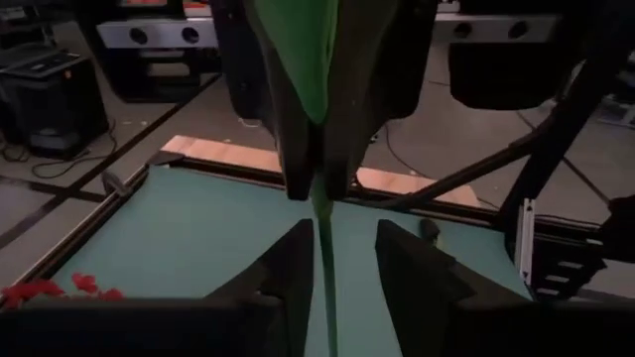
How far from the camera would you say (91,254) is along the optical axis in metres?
0.49

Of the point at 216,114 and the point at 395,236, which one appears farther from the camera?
the point at 216,114

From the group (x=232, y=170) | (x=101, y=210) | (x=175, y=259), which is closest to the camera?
(x=175, y=259)

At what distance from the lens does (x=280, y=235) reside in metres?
0.57

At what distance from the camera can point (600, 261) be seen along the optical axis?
26.04 inches

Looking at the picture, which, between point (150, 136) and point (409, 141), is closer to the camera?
point (150, 136)

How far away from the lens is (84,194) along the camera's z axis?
6.042 ft

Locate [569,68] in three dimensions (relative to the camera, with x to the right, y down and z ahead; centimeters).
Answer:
(9.5, -4.3, 12.1)

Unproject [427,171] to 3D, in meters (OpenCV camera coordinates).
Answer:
(0.837, -0.081, 2.500)

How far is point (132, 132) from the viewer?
2.47m

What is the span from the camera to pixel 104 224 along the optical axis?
53.9 centimetres

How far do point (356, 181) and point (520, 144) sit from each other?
0.32 meters

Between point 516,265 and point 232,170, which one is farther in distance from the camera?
point 232,170

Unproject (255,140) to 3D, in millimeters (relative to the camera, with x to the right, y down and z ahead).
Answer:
(-519, -334, 2609)

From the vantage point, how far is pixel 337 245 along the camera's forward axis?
0.57m

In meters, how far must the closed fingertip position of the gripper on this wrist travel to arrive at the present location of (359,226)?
0.51

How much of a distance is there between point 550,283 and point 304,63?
843 millimetres

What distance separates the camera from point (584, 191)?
2.48m

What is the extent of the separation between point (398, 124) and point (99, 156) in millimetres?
2510

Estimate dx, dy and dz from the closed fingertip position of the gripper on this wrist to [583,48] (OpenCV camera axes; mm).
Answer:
(86, -68, 6)

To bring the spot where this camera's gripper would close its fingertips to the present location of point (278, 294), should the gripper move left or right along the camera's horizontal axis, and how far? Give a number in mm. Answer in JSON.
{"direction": "left", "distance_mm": 18}

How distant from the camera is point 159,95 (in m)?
0.14

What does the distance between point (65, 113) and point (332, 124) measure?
253.7 centimetres

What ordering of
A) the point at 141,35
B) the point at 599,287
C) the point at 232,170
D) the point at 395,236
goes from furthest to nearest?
the point at 599,287
the point at 232,170
the point at 141,35
the point at 395,236

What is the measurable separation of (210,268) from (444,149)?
106.53 inches

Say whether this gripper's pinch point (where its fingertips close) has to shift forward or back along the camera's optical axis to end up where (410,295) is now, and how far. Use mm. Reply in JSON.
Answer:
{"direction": "back", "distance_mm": 31}

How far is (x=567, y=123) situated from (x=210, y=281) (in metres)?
0.61
